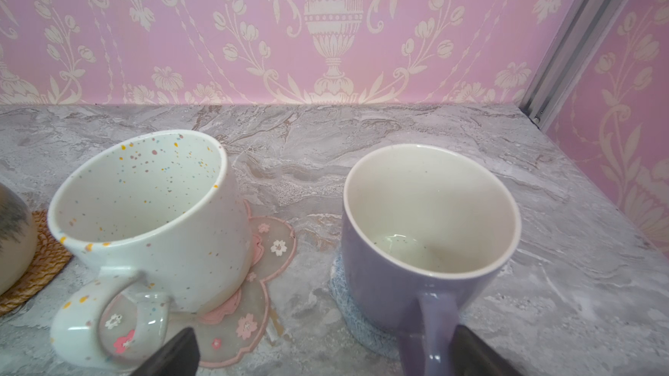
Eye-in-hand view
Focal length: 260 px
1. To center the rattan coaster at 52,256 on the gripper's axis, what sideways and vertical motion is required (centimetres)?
Left: 23.4 cm; down: 5.5 cm
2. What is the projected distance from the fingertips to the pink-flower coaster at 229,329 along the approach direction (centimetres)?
5.8 cm
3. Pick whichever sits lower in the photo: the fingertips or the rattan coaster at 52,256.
The fingertips
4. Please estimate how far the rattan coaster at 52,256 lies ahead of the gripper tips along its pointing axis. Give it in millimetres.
112 mm
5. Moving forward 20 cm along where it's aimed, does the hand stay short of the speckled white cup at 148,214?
No
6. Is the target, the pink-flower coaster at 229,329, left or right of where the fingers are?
Left
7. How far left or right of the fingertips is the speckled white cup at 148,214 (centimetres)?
Left: 13.2 cm
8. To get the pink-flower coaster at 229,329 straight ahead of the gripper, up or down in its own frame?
Down
